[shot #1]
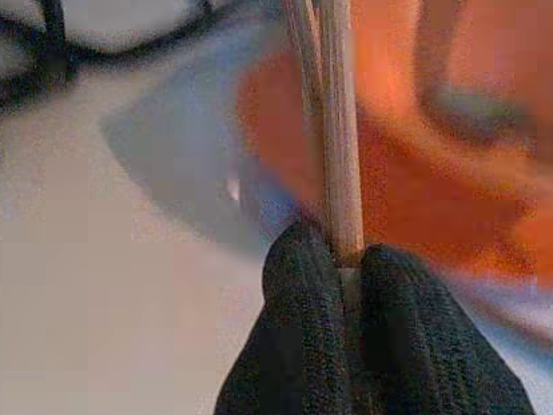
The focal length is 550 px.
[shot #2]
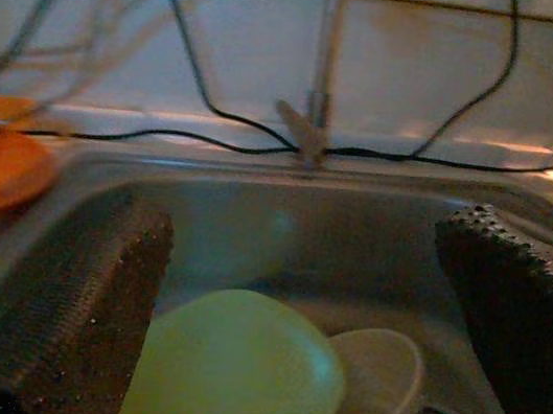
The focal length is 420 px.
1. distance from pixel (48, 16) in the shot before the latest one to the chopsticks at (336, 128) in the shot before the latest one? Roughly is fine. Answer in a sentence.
My estimate is 28 centimetres.
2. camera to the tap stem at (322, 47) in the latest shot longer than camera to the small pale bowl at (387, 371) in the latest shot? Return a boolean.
true
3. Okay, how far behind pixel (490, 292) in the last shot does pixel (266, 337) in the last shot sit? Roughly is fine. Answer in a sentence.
Depth difference is 34 centimetres.
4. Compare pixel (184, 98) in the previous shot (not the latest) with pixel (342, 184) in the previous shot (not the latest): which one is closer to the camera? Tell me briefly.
Closer: pixel (342, 184) in the previous shot (not the latest)
